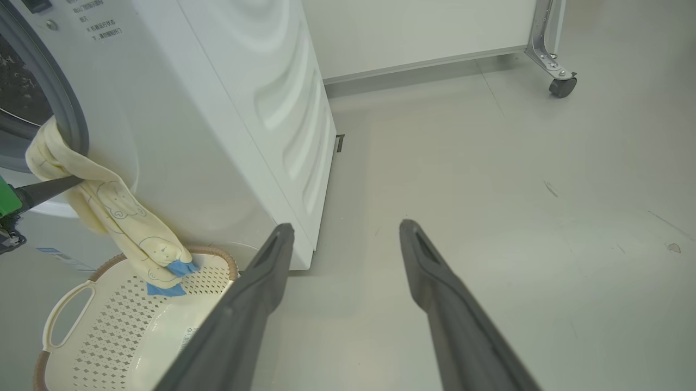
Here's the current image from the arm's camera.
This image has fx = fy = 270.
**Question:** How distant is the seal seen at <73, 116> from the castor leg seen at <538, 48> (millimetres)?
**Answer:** Roughly 1087 mm.

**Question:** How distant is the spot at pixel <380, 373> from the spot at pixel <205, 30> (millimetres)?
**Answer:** Roughly 471 mm.

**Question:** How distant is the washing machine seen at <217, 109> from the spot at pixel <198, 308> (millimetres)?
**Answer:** Roughly 409 mm.

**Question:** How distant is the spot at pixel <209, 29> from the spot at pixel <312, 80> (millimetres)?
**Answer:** Roughly 329 mm.

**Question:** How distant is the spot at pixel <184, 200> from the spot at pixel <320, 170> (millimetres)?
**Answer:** Roughly 293 mm.

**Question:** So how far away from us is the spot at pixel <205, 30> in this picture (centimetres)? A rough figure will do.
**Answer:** Roughly 25 cm.

